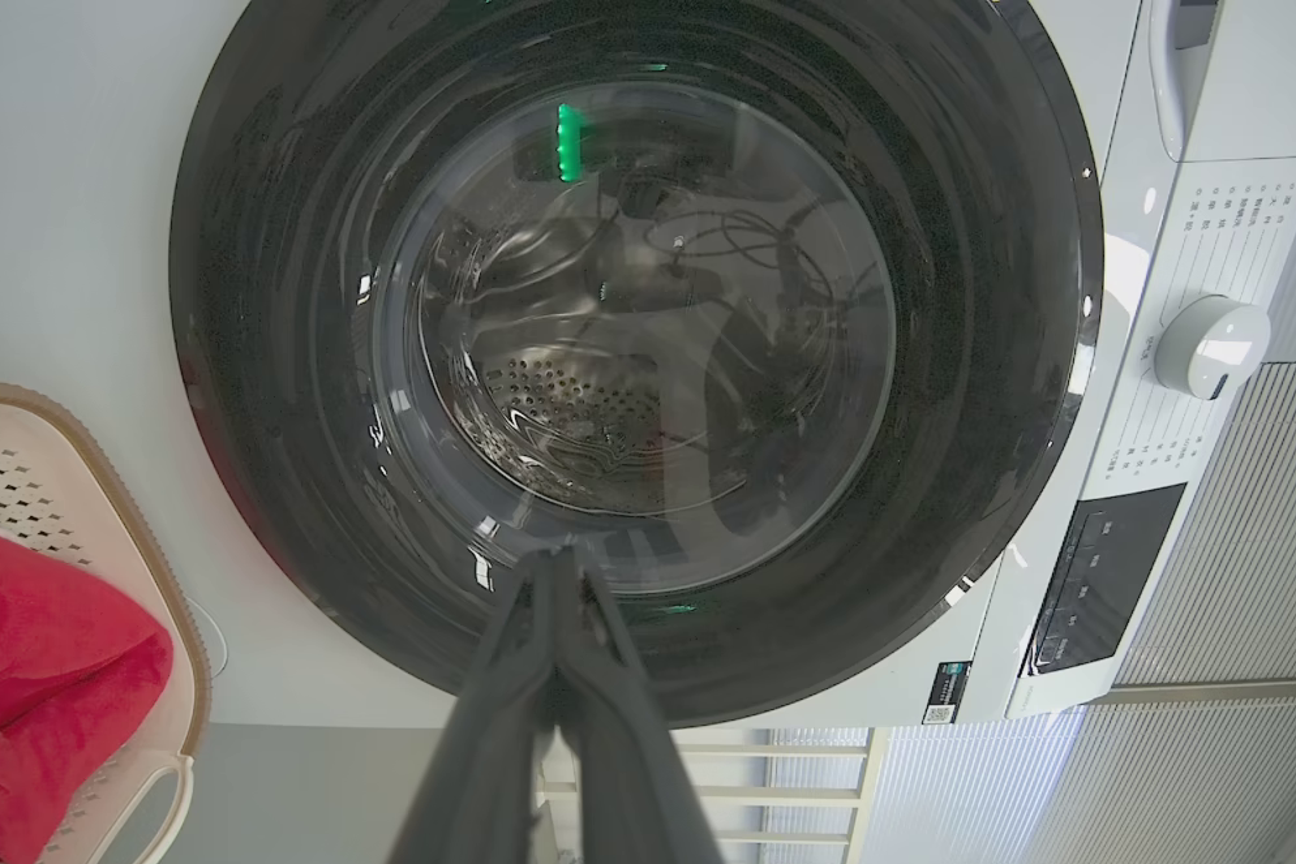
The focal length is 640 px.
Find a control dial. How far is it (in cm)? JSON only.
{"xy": [1215, 343], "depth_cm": 30.8}
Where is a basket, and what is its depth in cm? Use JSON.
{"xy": [56, 497], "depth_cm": 38.2}
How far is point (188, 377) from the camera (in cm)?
33.7
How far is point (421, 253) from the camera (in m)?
0.35
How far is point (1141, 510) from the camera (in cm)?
36.6
